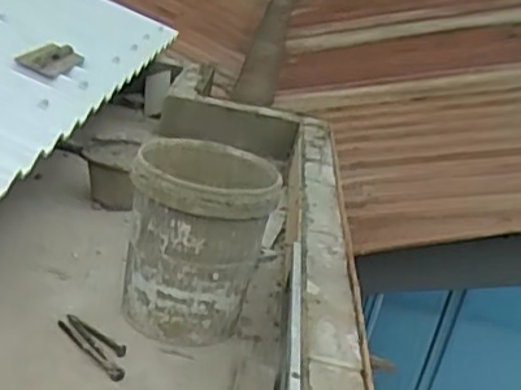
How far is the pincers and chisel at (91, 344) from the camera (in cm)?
150.7
